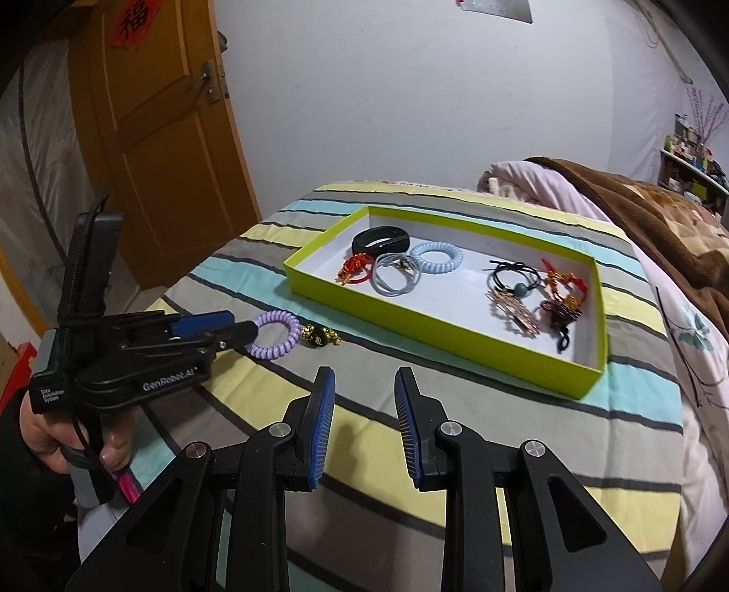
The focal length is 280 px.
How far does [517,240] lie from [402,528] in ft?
0.885

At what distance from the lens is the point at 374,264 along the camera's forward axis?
0.268 meters

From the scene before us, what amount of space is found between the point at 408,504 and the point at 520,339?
0.469 ft

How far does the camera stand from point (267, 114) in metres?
1.032

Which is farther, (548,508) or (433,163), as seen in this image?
(433,163)

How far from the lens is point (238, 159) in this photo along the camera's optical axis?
0.856 metres

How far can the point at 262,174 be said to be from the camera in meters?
1.247

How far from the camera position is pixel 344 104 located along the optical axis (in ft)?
3.329

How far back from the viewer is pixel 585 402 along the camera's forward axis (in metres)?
0.140

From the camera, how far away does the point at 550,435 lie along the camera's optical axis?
0.435ft

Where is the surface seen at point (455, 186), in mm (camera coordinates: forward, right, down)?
(1252, 463, -590)

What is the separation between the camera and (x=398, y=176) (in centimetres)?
124.3

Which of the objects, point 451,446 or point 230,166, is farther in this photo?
point 230,166

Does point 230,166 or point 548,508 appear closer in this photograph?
point 548,508

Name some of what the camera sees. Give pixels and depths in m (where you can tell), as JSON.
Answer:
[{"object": "orange wooden door", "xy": [150, 136], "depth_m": 0.761}, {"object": "purple coil", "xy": [273, 339], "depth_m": 0.228}, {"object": "tray", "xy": [455, 343], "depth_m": 0.183}, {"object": "gold bracelet", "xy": [323, 337]}]

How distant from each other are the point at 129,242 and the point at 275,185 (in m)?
0.930

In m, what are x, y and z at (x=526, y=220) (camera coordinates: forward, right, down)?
(0.333, 0.230, -0.120)

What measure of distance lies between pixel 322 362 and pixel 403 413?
12.0 cm
